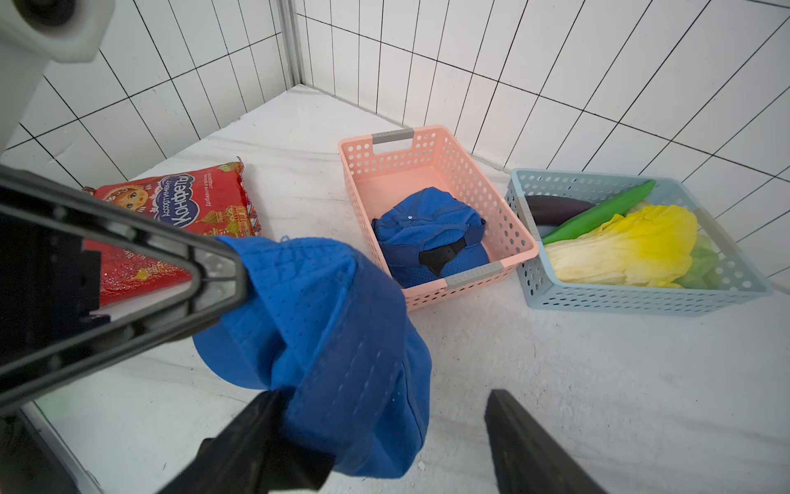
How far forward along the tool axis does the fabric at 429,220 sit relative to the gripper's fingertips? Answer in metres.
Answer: about 0.336 m
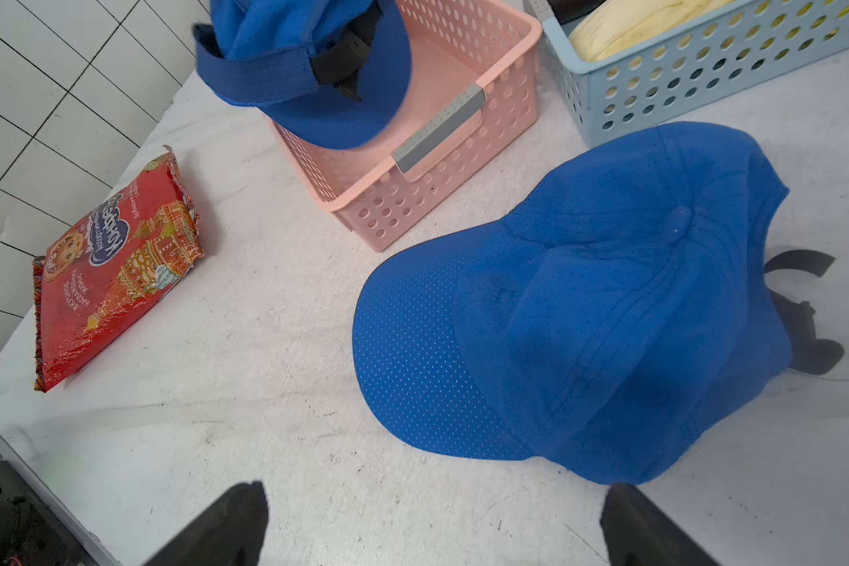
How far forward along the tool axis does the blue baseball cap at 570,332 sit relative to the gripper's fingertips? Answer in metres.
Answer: about 0.092 m
